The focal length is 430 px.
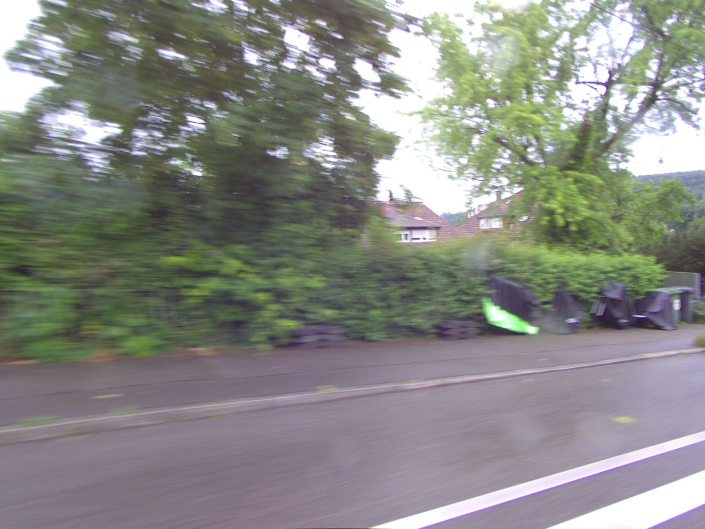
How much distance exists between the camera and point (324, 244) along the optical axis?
8556 mm

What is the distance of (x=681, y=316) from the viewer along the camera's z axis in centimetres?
1313

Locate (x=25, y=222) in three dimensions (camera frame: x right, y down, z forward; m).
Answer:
(-4.21, -0.52, 5.51)

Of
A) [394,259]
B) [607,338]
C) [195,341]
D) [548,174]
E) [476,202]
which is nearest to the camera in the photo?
[195,341]

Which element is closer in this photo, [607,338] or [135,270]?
[135,270]

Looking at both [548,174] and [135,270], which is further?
[548,174]

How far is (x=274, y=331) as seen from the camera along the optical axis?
22.3 ft

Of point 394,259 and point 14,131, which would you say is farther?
point 394,259

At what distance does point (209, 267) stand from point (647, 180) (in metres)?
37.8

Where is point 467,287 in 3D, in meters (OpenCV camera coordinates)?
(2.29, 0.44, 8.70)

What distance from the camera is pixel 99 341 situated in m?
5.80

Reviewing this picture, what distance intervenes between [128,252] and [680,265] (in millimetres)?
18868

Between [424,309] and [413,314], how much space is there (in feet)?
0.94

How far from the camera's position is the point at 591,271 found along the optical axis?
1053 cm

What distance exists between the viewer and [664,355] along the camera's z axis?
25.6 ft

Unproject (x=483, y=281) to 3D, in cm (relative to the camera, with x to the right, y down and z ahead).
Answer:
(274, 33, 915)

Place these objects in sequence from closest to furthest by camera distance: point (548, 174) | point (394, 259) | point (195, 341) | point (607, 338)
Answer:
point (195, 341) → point (394, 259) → point (607, 338) → point (548, 174)

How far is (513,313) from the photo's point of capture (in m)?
8.97

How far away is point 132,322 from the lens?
235 inches

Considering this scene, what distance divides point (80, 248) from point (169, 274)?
1.18m

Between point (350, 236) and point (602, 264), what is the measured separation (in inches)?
256

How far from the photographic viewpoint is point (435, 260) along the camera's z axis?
8.39 m

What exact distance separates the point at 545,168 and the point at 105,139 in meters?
12.2
